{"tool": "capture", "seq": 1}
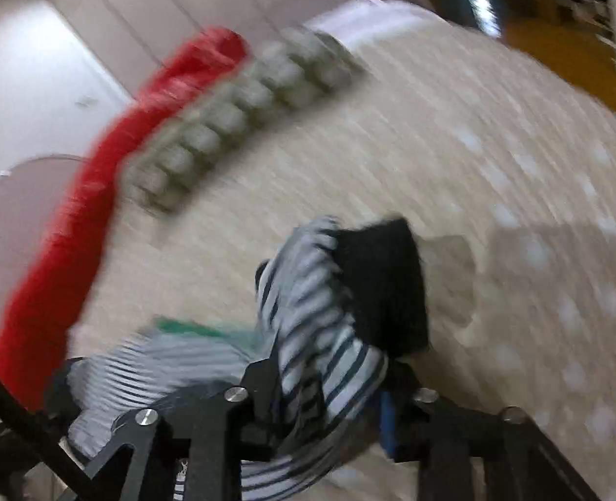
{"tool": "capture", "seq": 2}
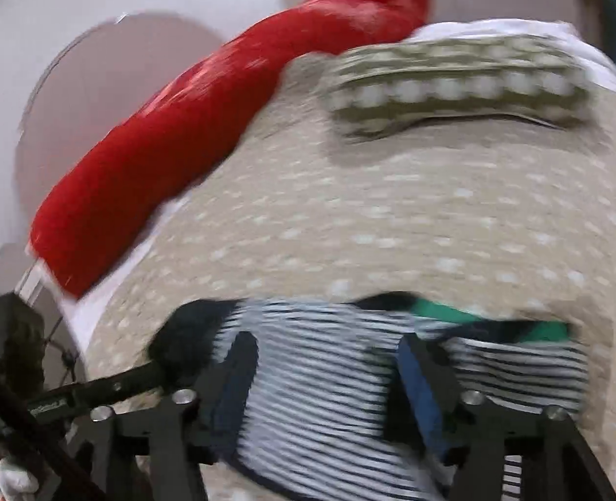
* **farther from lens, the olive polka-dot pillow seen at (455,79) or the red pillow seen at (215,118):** the red pillow
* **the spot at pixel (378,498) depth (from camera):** 122 mm
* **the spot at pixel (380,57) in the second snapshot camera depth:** 368 mm
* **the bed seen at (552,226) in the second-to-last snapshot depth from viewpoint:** 123 mm
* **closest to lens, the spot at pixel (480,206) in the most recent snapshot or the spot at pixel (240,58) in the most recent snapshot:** the spot at pixel (480,206) in the most recent snapshot
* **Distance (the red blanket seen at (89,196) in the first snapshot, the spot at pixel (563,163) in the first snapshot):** 793 mm
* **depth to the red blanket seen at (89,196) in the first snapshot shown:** 552 mm
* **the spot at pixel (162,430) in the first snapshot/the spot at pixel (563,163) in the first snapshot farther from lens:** the spot at pixel (563,163) in the first snapshot
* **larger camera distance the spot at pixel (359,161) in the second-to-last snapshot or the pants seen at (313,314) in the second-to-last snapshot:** the spot at pixel (359,161) in the second-to-last snapshot
